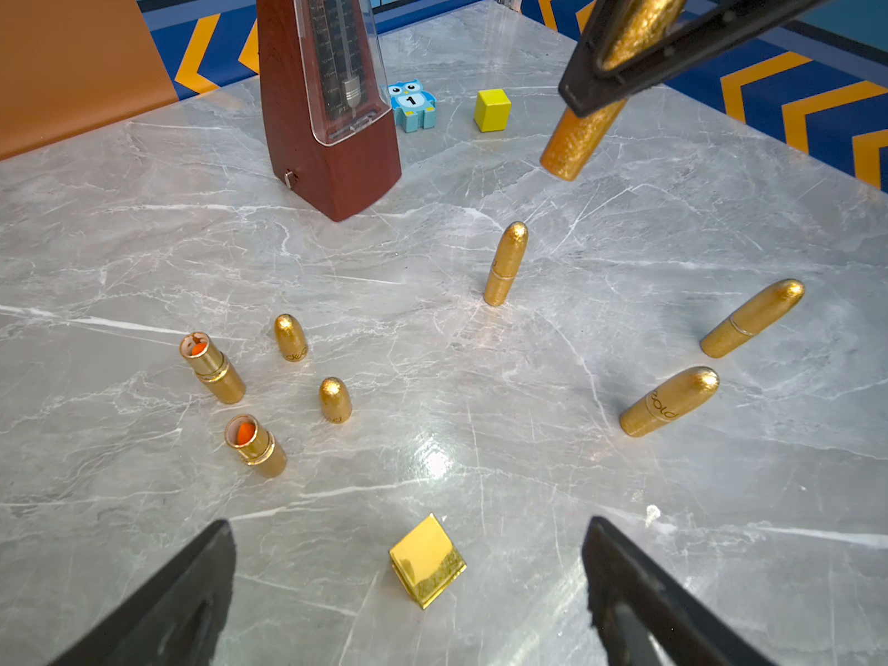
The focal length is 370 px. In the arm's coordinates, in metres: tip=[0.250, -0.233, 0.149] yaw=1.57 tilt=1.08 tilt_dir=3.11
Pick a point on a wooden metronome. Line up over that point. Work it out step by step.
Wooden metronome: at (335, 155)
Spot straight below the gripper: (403, 560)
Offset right in the image ≈ -0.058 m
Offset up in the image ≈ 0.266 m
Image right, in the arm's axes = (cos(yaw), sin(yaw)) = (cos(1.57), sin(1.57)) = (0.001, 1.000)
Image up, in the arm's axes = (-sin(yaw), cos(yaw)) = (-1.000, 0.001)
Move = offset right · image right + offset up · image up = -0.058 · (0.001, 1.000) + 0.266 · (-1.000, 0.001) = (-0.266, -0.058) m
Target = tip + move = (0.250, -0.233) + (-0.266, -0.058) = (-0.016, -0.291) m
Distance to move = √((-0.266)² + (-0.058)²) = 0.272 m
Lined up already (within 0.02 m)? 0.272 ≥ 0.02, so no
